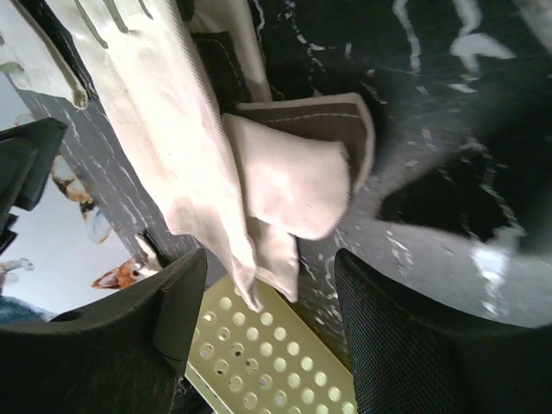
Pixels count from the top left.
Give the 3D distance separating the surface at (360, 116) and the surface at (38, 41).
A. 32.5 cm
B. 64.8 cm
A

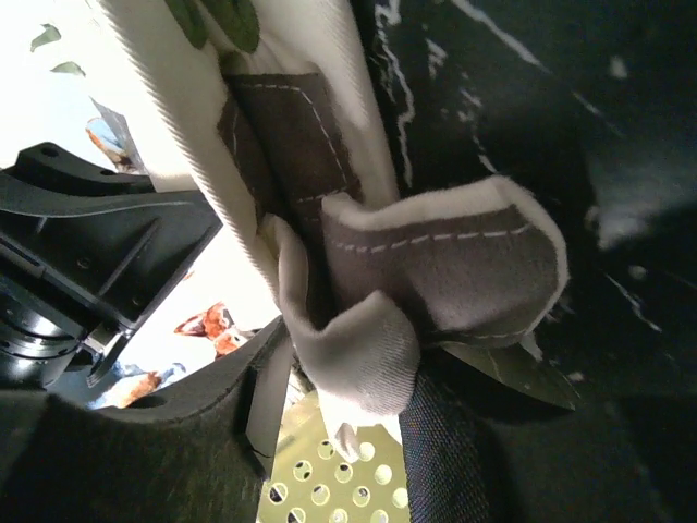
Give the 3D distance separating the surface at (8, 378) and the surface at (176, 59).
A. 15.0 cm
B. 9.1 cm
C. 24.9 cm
C

